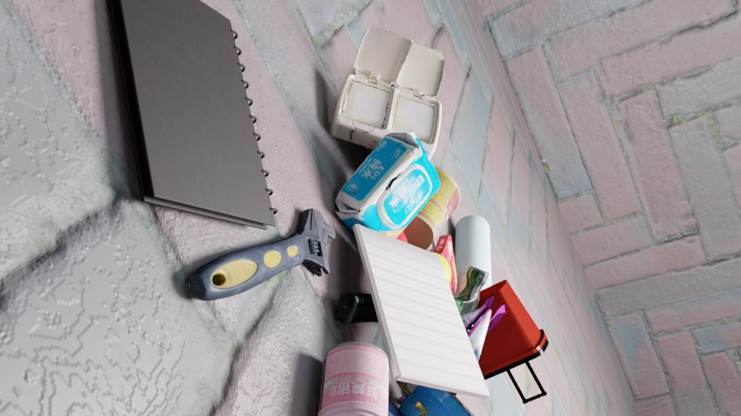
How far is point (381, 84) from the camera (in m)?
0.856
